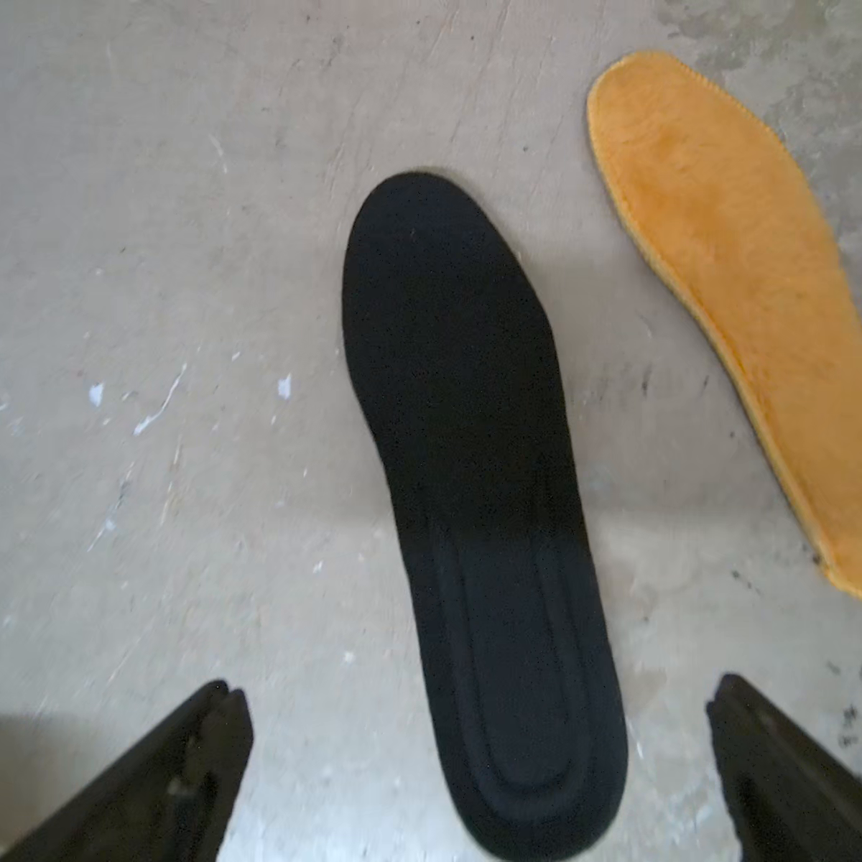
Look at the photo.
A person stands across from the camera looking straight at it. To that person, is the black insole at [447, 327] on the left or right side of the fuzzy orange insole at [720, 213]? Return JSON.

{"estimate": "right"}

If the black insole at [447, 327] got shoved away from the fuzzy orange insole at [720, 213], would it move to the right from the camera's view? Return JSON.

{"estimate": "no"}

